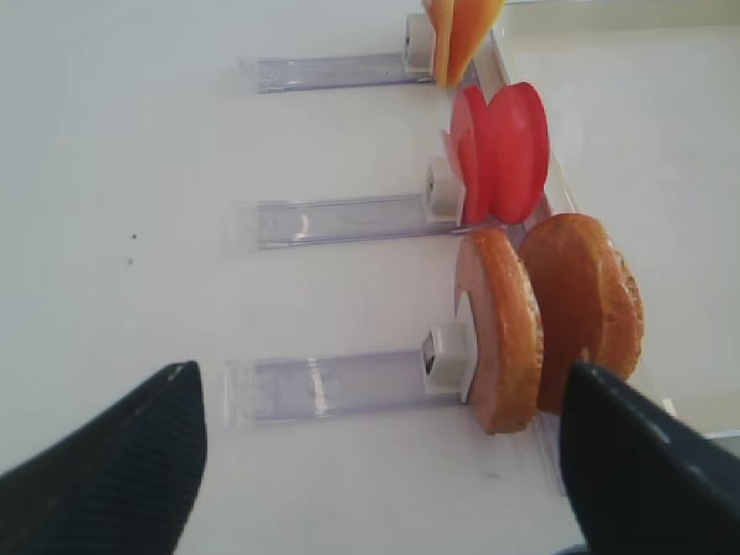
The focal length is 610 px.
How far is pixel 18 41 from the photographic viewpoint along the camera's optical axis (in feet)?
1.620

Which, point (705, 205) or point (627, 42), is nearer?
point (705, 205)

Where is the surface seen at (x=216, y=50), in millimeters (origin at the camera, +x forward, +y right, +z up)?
(490, -125, 185)

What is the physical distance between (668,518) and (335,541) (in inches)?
9.47

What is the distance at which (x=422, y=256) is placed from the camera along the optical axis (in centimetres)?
38.2

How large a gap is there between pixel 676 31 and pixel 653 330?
11.59 inches

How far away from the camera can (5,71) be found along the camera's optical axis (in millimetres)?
473

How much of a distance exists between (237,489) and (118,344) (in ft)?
0.359

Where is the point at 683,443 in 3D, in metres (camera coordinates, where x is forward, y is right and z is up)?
(0.086, 0.044, -0.023)

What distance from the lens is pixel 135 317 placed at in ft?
1.174

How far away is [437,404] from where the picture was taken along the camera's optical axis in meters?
0.327

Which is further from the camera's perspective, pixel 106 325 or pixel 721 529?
pixel 106 325

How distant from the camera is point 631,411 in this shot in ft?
0.311

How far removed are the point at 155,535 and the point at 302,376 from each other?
0.238 metres

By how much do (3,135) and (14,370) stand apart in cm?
19.1

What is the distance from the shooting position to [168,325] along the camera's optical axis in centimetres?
35.5

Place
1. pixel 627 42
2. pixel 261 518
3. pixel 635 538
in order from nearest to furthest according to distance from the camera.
pixel 635 538
pixel 261 518
pixel 627 42

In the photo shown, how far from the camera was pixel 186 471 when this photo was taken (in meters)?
0.111

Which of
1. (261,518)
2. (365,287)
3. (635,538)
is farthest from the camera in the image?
(365,287)

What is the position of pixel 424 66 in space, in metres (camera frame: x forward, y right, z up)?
(0.466, 0.042, 0.164)

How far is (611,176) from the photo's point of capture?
420mm

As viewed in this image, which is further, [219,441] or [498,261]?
[219,441]

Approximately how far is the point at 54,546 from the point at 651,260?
0.379 m
